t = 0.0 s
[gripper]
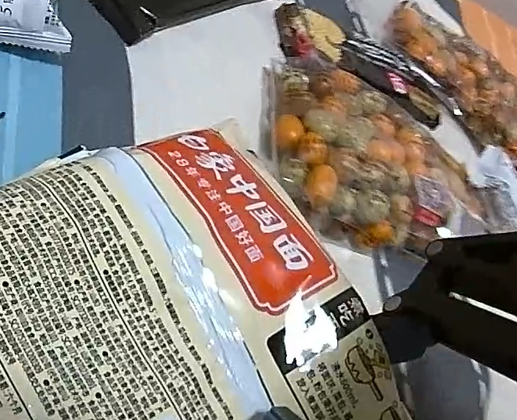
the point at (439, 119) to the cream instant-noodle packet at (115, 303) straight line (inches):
11.7
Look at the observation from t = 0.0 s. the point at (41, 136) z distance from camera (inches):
9.0
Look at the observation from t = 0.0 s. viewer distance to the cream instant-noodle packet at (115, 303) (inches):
6.0
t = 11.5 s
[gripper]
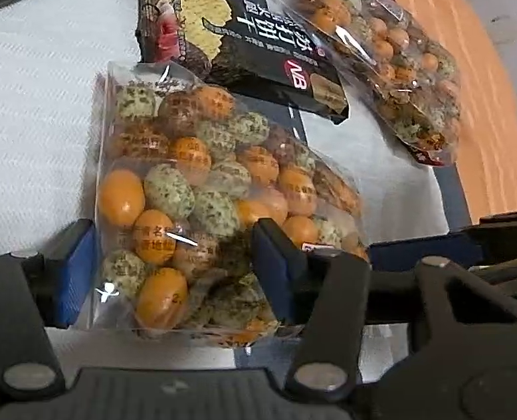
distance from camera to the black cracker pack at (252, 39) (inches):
8.8
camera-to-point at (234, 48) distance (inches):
8.3
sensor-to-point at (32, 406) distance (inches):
2.2
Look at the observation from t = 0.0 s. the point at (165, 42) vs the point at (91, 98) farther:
point at (165, 42)
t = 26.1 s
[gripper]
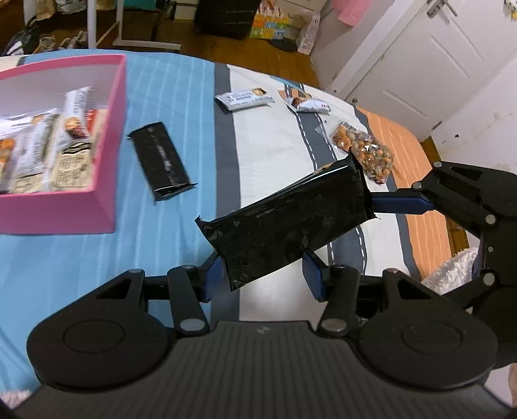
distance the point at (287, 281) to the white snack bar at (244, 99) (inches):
11.6
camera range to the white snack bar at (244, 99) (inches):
15.2
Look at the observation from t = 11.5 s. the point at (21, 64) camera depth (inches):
6.2
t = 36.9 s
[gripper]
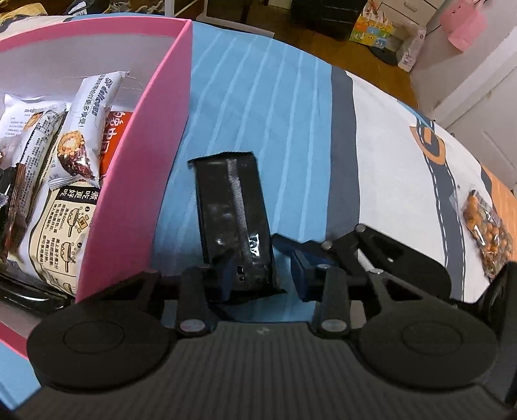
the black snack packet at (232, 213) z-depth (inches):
7.2
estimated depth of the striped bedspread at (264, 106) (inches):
9.5
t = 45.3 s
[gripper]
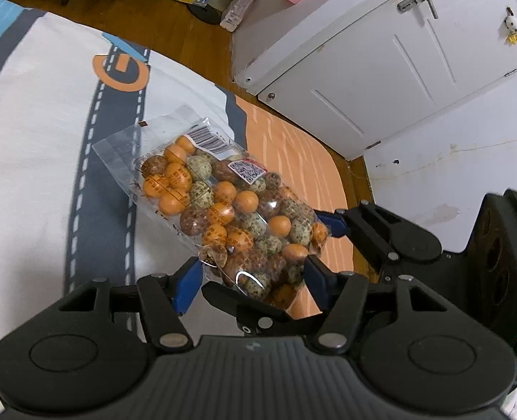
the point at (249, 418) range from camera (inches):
1.5
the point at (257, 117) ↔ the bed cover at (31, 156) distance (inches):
13.1
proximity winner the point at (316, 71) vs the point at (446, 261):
point at (446, 261)
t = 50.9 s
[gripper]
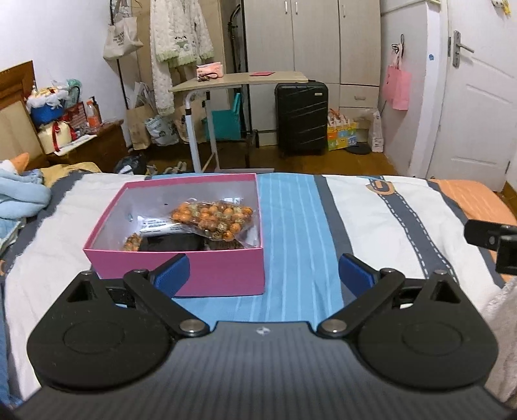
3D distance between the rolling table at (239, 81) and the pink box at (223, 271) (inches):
31.9
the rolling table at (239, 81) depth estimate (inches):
35.3
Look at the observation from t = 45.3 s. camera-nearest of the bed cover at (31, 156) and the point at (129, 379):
point at (129, 379)
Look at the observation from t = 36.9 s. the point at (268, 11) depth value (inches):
43.3
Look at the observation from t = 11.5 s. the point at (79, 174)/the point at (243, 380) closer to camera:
point at (243, 380)
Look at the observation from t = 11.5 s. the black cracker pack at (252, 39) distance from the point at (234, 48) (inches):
0.6
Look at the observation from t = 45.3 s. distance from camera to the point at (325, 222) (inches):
7.7
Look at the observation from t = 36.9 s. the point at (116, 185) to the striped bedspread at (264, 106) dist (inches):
7.5
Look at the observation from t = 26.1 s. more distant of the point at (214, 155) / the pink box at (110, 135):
point at (214, 155)
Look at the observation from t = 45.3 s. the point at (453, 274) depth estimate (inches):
5.4
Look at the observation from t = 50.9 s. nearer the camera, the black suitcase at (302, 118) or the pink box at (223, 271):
pink box
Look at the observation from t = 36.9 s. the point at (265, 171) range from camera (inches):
8.4
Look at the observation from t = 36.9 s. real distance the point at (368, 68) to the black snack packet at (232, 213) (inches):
52.1
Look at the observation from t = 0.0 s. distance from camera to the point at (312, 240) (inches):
7.8
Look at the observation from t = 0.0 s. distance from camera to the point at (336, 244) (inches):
10.9
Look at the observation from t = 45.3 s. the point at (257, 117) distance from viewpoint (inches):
16.5
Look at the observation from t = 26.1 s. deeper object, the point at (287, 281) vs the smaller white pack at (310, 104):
smaller white pack at (310, 104)
